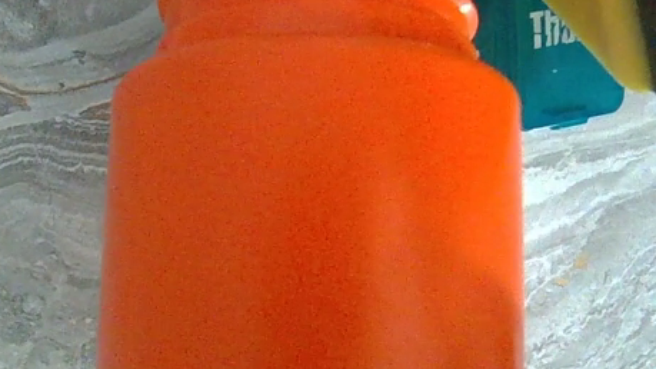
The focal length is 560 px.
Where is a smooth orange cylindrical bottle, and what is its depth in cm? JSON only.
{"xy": [310, 358], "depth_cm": 5.4}
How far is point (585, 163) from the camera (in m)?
0.149
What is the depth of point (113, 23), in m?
0.109
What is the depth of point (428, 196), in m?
0.057
